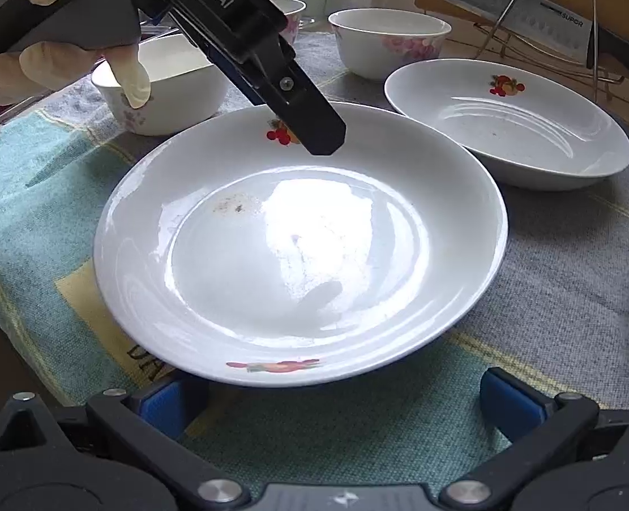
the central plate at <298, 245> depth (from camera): 7.4 in.
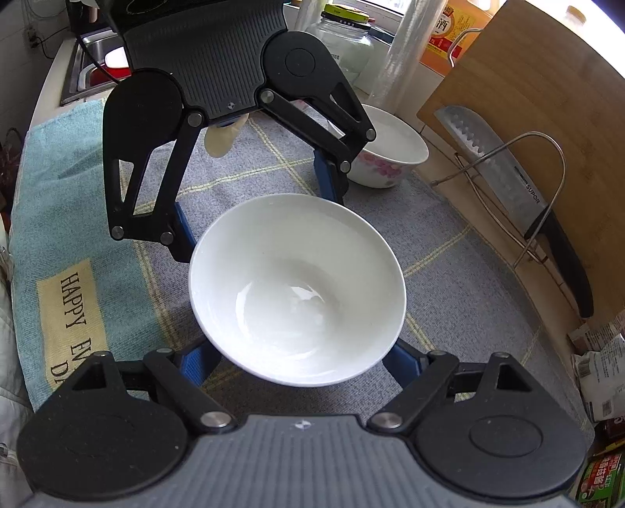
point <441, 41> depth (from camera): 12.0 in.
